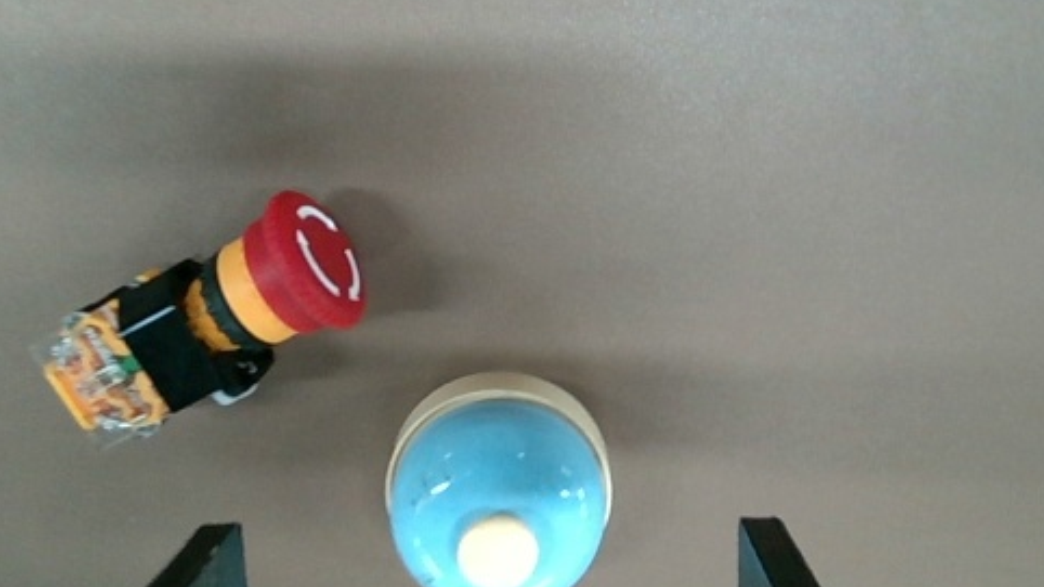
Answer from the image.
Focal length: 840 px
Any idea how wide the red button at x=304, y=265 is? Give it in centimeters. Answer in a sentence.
It's about 3.5 cm across.

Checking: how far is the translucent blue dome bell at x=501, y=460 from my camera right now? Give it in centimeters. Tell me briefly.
Approximately 21.4 cm.

